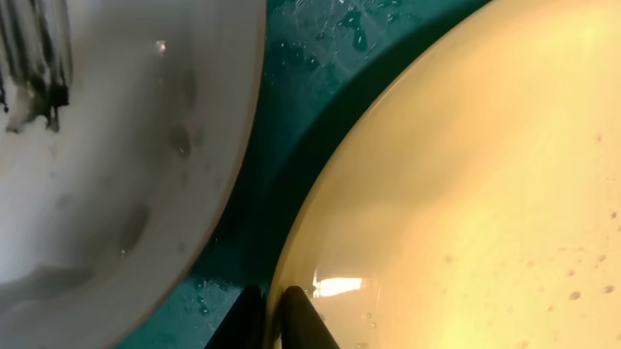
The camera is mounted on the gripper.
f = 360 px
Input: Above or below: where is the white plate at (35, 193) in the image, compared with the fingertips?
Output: Above.
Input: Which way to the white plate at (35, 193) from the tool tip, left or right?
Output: Left.
